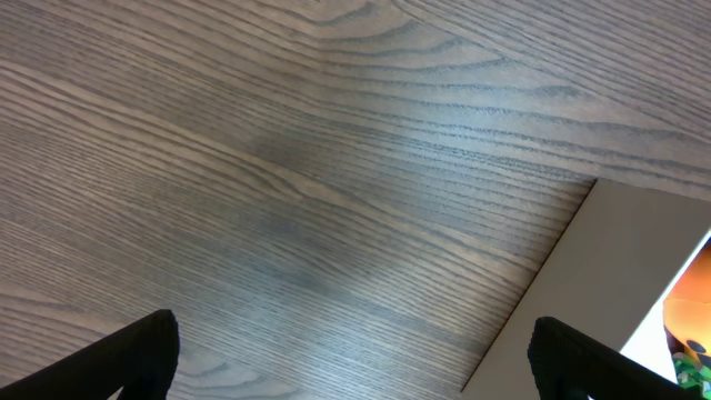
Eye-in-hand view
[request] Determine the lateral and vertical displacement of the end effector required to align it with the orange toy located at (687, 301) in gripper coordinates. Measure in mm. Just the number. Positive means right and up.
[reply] 194, -72
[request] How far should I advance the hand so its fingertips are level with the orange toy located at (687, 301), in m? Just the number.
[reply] 0.091
